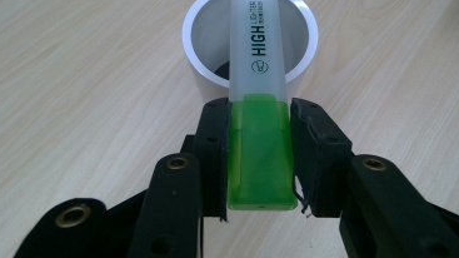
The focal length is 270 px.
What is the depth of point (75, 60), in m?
0.278
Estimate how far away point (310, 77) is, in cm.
26.7
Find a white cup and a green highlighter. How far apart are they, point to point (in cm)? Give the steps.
White cup: pixel (209, 34), depth ≈ 20.4 cm
Green highlighter: pixel (260, 94), depth ≈ 9.3 cm
Gap in the image plane ≈ 5.8 cm
Depth gap = 20.4 - 9.3 = 11.1 cm
Straight-line distance = √(gap in the image plane² + depth gap²) = √(5.8² + 11.1²) = 12.5 cm
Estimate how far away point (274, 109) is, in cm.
9.0
